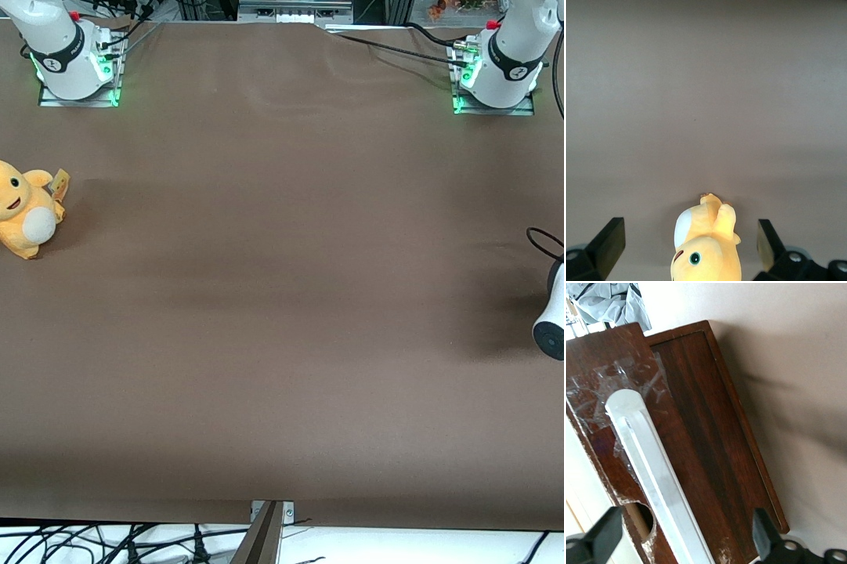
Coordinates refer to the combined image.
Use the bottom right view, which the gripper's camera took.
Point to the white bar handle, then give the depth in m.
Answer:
(651, 477), 0.208 m

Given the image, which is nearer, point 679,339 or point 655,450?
point 655,450

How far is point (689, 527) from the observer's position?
0.22 m

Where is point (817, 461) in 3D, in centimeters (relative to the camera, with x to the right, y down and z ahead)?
(12.0, 4.1, 24.6)

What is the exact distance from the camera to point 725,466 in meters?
0.33

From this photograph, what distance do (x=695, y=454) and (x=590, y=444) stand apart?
11.6 cm

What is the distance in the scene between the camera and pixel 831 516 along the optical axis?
265 mm

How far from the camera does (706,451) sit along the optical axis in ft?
1.03

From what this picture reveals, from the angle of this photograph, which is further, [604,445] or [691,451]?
[691,451]

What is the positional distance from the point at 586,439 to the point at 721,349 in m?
0.21

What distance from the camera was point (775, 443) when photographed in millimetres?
301

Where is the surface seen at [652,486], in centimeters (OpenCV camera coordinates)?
(-5.1, 5.9, 21.0)

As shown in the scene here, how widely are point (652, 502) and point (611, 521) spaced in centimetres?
8.8

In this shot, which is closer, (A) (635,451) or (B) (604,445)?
(A) (635,451)

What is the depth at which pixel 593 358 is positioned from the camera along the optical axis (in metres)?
0.22

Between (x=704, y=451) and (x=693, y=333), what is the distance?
16.0 centimetres

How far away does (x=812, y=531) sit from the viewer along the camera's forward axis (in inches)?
12.30

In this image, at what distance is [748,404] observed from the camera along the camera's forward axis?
1.040ft
